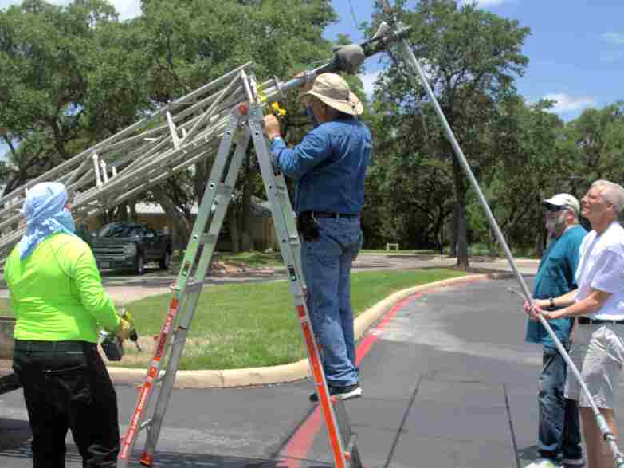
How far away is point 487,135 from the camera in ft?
79.4

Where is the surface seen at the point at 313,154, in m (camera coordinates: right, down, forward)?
(0.01, -0.42, 3.55)

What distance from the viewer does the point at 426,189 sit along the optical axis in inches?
1992

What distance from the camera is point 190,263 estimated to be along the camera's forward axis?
12.4 feet

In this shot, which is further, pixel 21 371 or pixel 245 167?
pixel 245 167

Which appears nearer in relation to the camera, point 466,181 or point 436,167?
point 466,181

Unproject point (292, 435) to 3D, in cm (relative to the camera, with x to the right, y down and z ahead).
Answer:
(-16, 159, 530)

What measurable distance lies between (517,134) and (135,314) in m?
17.3

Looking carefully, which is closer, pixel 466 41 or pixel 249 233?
pixel 466 41

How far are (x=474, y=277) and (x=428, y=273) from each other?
176cm

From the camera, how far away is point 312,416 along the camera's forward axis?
19.2ft

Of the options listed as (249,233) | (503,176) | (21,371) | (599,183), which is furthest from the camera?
(249,233)

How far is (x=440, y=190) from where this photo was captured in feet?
165

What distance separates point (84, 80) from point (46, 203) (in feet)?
66.1

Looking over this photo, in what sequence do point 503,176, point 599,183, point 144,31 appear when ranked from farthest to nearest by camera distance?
point 503,176
point 144,31
point 599,183

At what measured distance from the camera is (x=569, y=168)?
4357 centimetres

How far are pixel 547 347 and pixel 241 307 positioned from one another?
7.84m

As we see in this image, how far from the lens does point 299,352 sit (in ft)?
25.4

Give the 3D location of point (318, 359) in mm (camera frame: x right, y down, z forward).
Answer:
(33, 650, 3481)

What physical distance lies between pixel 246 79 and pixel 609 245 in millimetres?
2303

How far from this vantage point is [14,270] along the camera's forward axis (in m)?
3.50

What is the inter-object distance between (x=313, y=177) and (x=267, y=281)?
16.9 m

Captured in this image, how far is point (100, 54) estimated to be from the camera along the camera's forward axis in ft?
68.2
